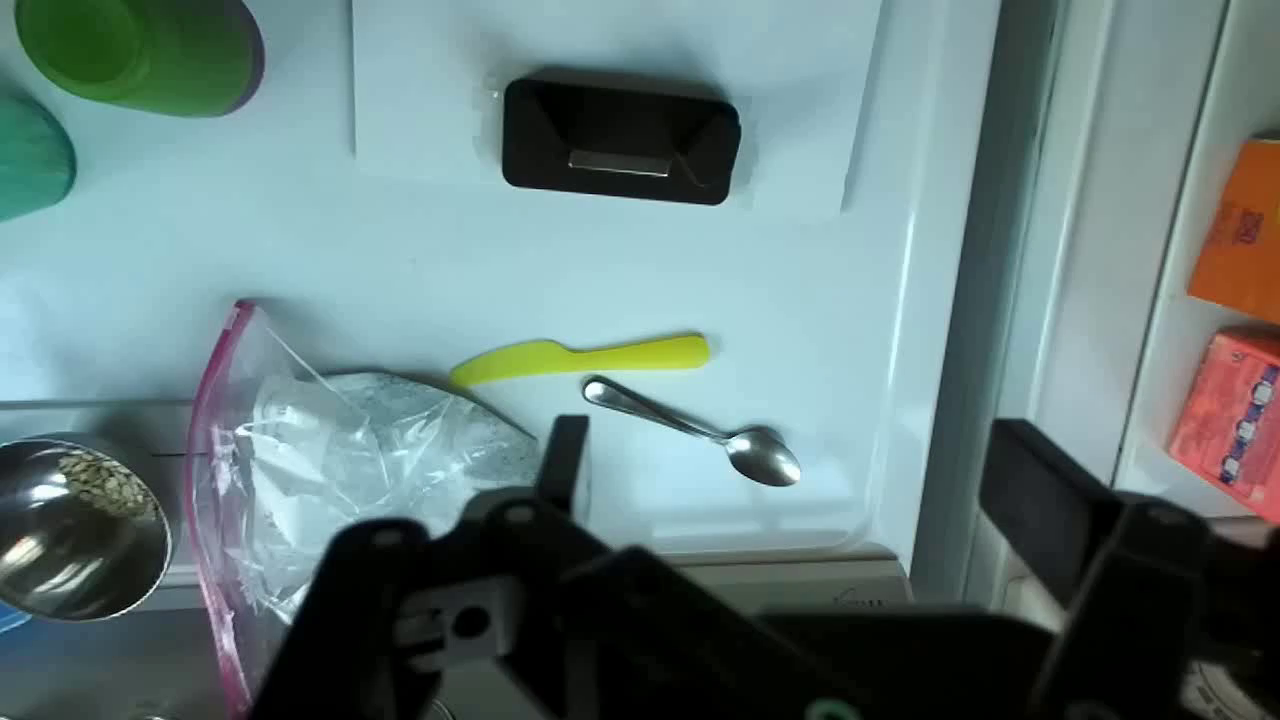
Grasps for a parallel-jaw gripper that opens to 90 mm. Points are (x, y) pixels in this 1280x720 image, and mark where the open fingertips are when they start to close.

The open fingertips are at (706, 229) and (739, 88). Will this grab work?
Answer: No

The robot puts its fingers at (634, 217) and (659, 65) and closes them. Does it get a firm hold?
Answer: Yes

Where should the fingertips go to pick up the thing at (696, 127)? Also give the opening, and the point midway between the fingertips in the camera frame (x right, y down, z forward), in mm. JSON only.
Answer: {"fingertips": [[613, 209], [626, 68]], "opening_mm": 81, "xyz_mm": [-15, -131, 434]}

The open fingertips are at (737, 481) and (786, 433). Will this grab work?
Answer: Yes

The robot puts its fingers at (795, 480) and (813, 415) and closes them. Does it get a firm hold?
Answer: No

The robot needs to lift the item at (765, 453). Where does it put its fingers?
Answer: [[753, 490], [770, 425]]

